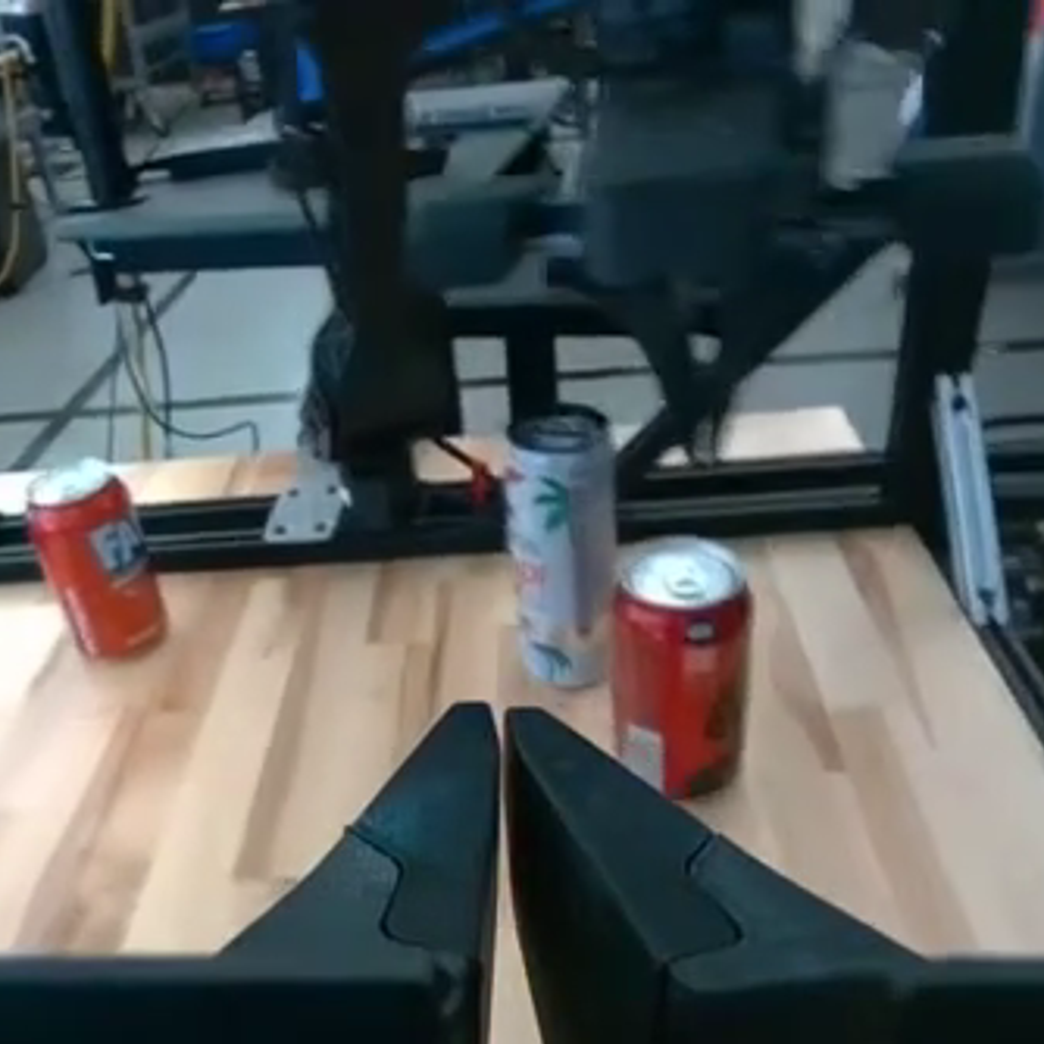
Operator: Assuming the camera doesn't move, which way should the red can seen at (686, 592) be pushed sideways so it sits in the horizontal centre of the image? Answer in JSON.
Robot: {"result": "left"}
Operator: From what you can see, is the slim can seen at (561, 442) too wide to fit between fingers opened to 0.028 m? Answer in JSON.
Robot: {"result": true}
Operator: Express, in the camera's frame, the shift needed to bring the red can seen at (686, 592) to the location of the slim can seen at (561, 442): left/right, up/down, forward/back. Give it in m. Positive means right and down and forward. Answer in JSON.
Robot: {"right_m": -0.046, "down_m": -0.074, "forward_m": 0.064}
